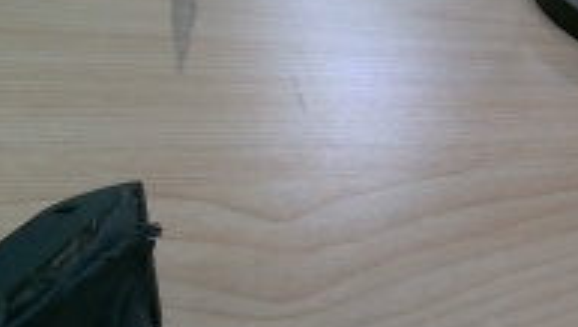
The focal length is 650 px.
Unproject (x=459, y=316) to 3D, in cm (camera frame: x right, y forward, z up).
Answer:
(4.0, 14.8, -3.6)

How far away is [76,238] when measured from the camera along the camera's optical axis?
0.252ft

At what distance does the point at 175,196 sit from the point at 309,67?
74 millimetres

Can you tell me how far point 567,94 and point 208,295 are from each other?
15.1 centimetres

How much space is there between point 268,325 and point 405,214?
5.0 centimetres

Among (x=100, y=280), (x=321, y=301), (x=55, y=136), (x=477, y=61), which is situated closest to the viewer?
(x=100, y=280)

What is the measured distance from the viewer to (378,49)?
234mm

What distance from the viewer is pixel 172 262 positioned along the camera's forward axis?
0.156m

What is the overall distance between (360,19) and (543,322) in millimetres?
143

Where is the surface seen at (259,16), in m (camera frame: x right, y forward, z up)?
(-0.009, 0.243, 0.053)

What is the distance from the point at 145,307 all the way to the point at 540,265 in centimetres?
11.1

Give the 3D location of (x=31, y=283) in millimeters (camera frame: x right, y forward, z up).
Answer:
(-25, 69, -12)

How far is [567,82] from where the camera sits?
230mm

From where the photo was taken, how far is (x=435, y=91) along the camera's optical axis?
0.218 metres

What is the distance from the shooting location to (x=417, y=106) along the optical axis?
21.0cm

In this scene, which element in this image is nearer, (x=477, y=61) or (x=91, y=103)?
(x=91, y=103)

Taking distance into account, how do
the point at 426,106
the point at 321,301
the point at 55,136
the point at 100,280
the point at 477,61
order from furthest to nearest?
the point at 477,61 > the point at 426,106 > the point at 55,136 > the point at 321,301 > the point at 100,280

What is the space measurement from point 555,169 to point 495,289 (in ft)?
0.187

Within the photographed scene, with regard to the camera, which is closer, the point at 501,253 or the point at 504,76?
the point at 501,253

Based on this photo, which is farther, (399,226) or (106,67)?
(106,67)

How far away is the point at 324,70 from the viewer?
0.221m

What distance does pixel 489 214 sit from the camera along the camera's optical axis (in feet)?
0.571

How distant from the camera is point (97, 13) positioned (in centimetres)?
23.4
